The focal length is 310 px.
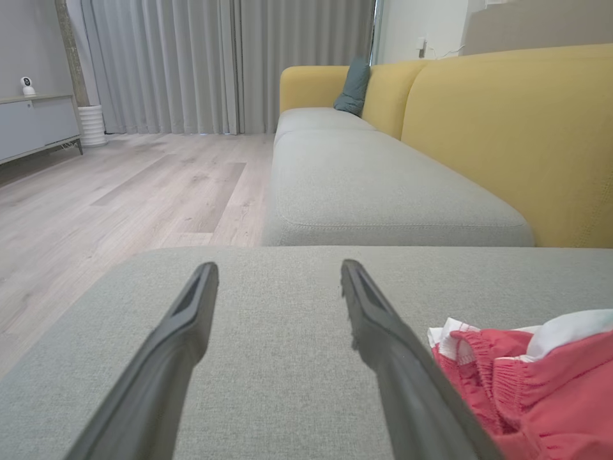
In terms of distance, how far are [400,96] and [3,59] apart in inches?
111.45

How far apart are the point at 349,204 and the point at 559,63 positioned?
555 mm

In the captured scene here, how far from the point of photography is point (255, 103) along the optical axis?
11.609ft

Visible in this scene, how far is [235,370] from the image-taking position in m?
0.252

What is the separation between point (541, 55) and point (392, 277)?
78.2 cm

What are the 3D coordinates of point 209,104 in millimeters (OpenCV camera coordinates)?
(-1093, -1420, 3485)

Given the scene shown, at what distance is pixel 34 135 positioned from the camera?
2024 millimetres

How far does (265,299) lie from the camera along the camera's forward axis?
0.341 metres

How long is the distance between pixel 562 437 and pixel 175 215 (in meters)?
1.521

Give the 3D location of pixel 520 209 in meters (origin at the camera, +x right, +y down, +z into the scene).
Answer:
(0.500, -0.047, 0.768)

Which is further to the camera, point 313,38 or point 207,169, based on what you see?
point 313,38

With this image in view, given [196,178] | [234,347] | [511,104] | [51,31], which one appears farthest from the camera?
[51,31]

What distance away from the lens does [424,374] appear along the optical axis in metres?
0.065

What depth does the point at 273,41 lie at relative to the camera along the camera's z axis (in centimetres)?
330.2

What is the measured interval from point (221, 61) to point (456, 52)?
8.126 feet

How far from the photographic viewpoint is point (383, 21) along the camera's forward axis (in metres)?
2.977

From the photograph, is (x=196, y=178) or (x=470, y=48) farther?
(x=196, y=178)

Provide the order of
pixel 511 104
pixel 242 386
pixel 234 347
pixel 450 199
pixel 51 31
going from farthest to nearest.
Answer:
1. pixel 51 31
2. pixel 511 104
3. pixel 450 199
4. pixel 234 347
5. pixel 242 386

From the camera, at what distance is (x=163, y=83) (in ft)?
11.068

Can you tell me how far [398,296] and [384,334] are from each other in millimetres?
288

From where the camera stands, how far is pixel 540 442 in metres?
0.167

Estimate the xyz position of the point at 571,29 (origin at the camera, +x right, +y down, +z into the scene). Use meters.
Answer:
(0.824, -0.625, 1.019)

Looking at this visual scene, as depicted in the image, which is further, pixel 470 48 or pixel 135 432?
pixel 470 48
